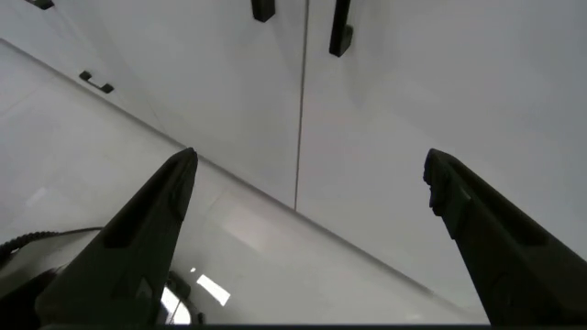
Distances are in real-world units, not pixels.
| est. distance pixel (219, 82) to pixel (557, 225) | 43.3 cm |
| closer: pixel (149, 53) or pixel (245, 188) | pixel (149, 53) |
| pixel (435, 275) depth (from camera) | 53.6 cm |
